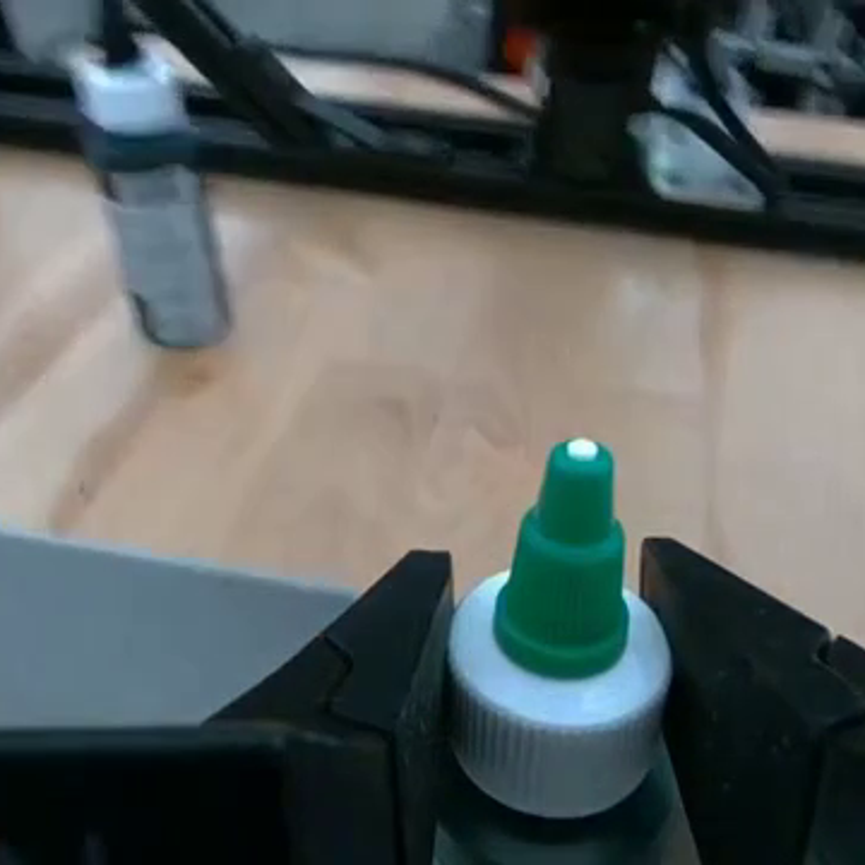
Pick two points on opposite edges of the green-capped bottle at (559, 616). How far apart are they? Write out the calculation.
Actual size ~ 4.1 cm
Opposite edges: (559, 445), (559, 818)
Apparent size = 818 - 445 = 373 px
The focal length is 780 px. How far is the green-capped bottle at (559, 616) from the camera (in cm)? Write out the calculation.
Distance from the camera = focal length * actual size / apparent size = 780 * 4.1 / 373 = 8.6 cm
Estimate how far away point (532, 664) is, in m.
0.084
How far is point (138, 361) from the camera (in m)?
0.283
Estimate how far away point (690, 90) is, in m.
0.356
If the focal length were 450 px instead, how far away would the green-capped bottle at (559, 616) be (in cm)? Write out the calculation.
Distance from the camera = focal length * actual size / apparent size = 450 * 4.1 / 373 = 4.9 cm
